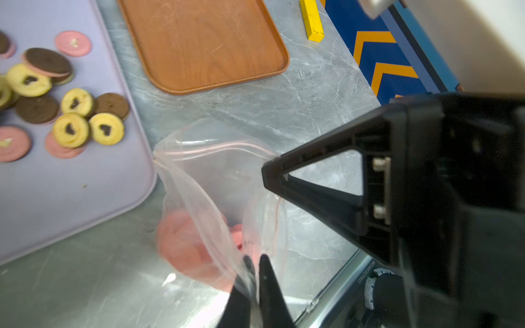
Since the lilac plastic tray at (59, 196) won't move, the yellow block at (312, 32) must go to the left in the image to meet it.
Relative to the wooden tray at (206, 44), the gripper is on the right.
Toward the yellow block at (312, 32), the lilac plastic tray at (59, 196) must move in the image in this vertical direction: up.
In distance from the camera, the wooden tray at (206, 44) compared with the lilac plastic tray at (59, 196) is farther.
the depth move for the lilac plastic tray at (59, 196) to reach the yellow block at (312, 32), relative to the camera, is farther
